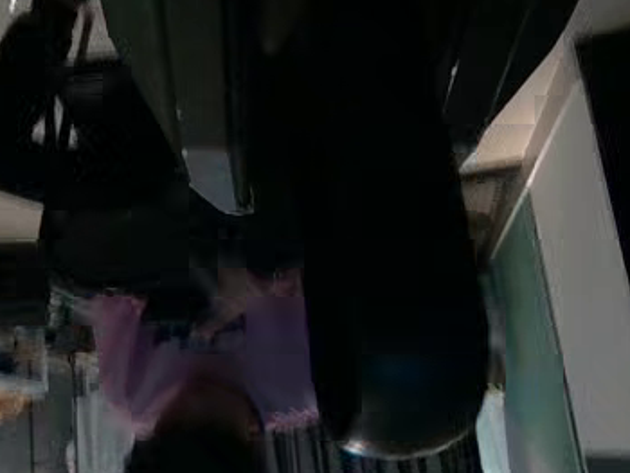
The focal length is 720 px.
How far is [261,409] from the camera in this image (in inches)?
40.22

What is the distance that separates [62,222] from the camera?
2.972 ft

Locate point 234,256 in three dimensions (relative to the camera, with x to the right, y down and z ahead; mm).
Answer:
(-102, 26, 898)

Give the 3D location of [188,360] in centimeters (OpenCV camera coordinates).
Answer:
(-18.6, 18.3, 103.0)

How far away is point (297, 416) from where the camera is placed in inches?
40.99

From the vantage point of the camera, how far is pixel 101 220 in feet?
3.00

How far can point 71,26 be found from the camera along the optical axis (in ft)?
3.33

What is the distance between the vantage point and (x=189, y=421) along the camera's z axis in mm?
917

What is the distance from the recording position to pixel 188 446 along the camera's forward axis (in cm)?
88.5

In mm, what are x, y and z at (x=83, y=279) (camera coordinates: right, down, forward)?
(-290, 55, 876)

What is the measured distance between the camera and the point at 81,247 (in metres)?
0.89

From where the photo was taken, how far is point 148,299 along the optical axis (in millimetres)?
886
